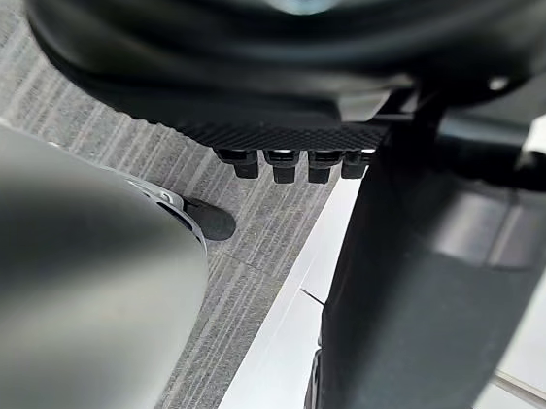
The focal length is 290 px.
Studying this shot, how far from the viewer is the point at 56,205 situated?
5.53 inches

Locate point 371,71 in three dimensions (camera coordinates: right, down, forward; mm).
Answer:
(17, -23, 50)

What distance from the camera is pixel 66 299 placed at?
4.85 inches

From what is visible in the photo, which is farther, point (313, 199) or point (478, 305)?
point (313, 199)

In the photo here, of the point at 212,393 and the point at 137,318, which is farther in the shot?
the point at 212,393

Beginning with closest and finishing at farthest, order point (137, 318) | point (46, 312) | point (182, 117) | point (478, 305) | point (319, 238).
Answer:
1. point (478, 305)
2. point (182, 117)
3. point (46, 312)
4. point (137, 318)
5. point (319, 238)

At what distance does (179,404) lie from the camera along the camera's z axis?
606 mm

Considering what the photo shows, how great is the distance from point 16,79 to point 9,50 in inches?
1.95

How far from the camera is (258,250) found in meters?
0.644

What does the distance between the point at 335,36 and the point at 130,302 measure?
14.9cm

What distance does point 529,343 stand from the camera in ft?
0.595

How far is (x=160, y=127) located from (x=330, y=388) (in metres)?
0.611

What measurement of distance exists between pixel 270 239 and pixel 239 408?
0.332 m

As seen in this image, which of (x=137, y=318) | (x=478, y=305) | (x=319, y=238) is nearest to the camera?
(x=478, y=305)

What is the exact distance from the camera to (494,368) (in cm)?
4.8

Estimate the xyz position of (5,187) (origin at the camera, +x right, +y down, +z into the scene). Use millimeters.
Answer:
(-109, -6, 130)

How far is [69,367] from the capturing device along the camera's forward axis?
0.114 metres

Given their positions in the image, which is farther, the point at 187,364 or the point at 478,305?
the point at 187,364

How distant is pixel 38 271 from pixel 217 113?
0.107m

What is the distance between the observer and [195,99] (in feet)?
0.201

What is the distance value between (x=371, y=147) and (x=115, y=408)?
150mm

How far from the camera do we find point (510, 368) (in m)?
0.182

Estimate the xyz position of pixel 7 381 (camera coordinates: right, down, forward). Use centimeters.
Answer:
(-8.5, 5.7, 9.6)
